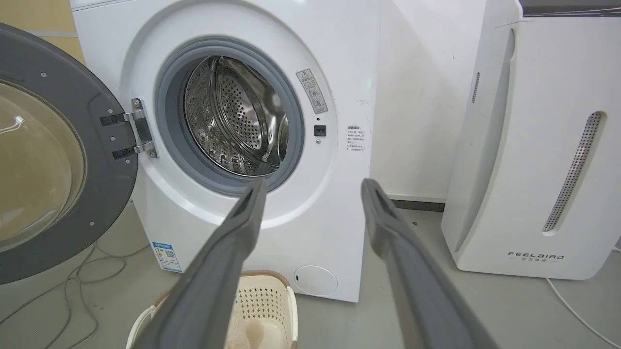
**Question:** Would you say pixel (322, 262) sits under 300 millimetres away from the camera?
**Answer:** no

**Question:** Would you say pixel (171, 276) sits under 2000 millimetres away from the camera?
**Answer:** yes

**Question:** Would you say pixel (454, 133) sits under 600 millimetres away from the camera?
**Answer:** no

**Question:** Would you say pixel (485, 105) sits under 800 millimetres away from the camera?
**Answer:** yes

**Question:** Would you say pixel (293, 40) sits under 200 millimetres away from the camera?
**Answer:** no

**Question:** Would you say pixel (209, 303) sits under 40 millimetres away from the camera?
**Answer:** no

